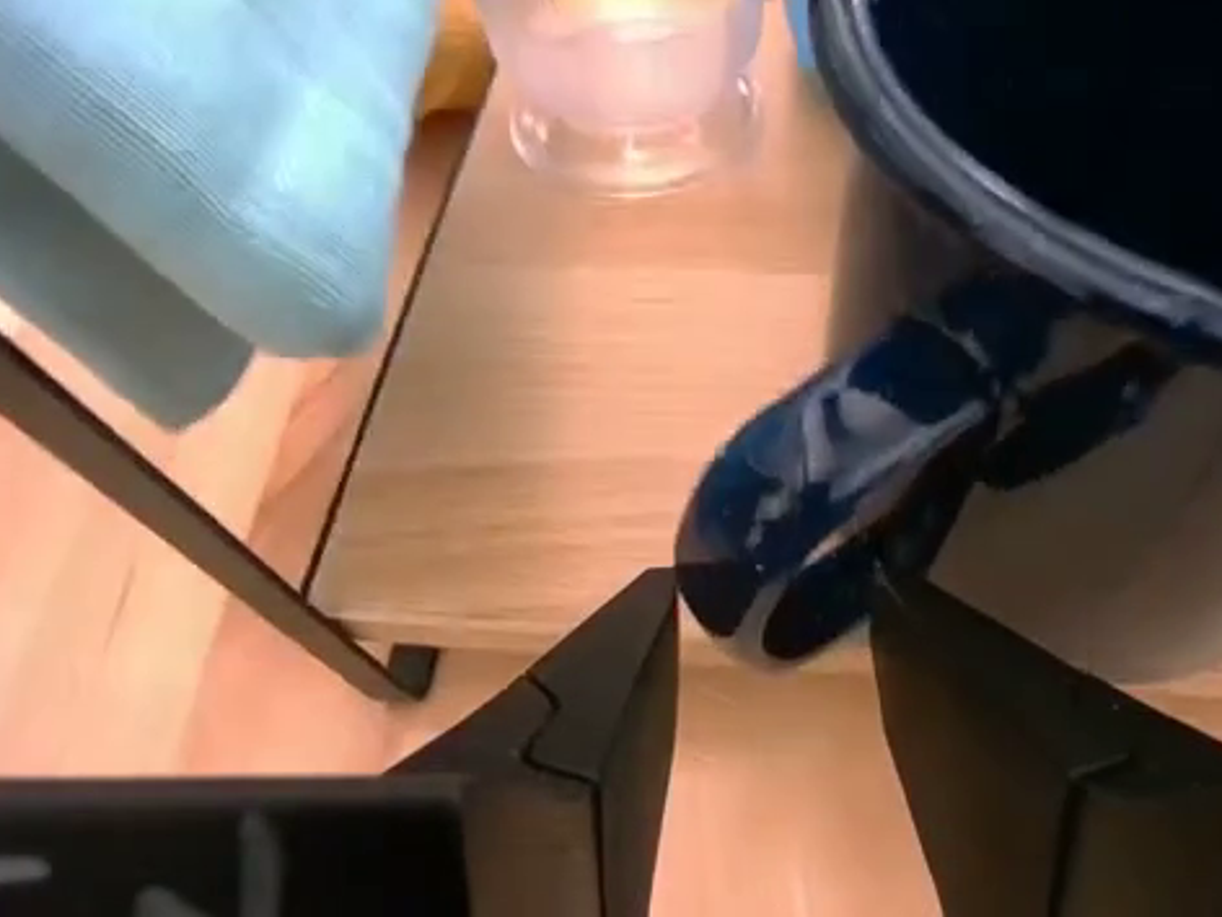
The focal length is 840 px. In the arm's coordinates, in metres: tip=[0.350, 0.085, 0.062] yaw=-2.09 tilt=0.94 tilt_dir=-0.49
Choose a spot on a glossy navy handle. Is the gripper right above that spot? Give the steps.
Glossy navy handle: at (824, 490)
Where the gripper would land: (788, 599)
Error right in the image ≈ 0.003 m
Error up in the image ≈ 0.004 m
Image right, in the arm's axes = (cos(yaw), sin(yaw)) = (cos(-2.09), sin(-2.09)) = (-0.496, -0.868)
Image up, in the arm's axes = (-sin(yaw), cos(yaw)) = (0.868, -0.496)
Move = error right * image right + error up * image up = 0.003 * (-0.496, -0.868) + 0.004 * (0.868, -0.496) = (0.002, -0.005) m
Goal = tip + move = (0.350, 0.085) + (0.002, -0.005) = (0.352, 0.080) m
Distance to move = sqrt(0.002^2 + (-0.005)^2) = 0.005 m
Lined up (within 0.02 m)? 0.005 < 0.02, so yes
